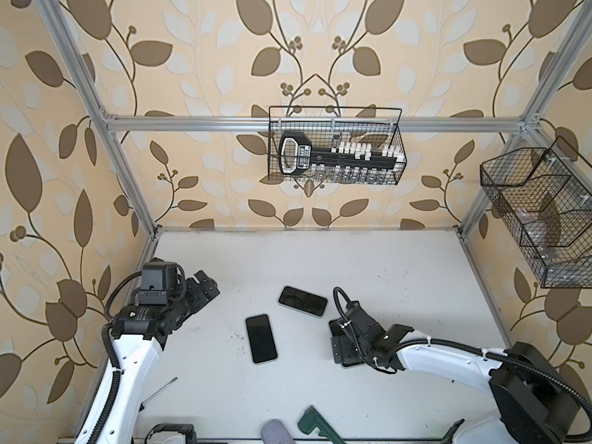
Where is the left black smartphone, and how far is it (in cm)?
(263, 348), 92.5 cm
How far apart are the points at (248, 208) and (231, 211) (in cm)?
6.5
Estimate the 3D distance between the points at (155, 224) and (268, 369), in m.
0.726
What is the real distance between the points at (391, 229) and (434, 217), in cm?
15.5
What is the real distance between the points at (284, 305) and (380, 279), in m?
0.333
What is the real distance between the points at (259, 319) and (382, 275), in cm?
43.6
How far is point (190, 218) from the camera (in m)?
1.236
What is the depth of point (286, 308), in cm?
100.7
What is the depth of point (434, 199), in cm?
114.5
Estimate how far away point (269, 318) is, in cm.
98.8
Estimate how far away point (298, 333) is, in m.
0.944
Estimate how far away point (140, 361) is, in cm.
47.3
